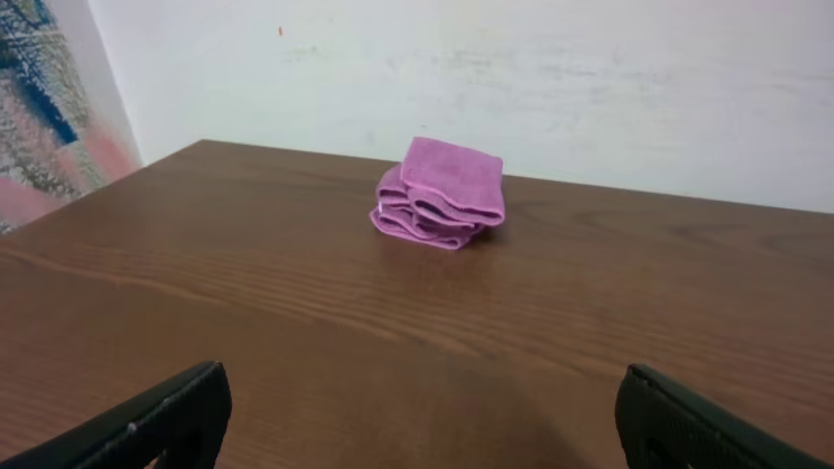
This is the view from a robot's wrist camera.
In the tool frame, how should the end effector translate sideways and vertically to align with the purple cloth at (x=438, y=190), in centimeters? Right 1.7 cm and down 7.1 cm
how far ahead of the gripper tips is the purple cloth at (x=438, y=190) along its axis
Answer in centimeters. 32.0 cm
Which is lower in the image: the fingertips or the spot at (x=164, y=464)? The spot at (x=164, y=464)
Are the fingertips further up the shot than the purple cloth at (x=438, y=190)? No
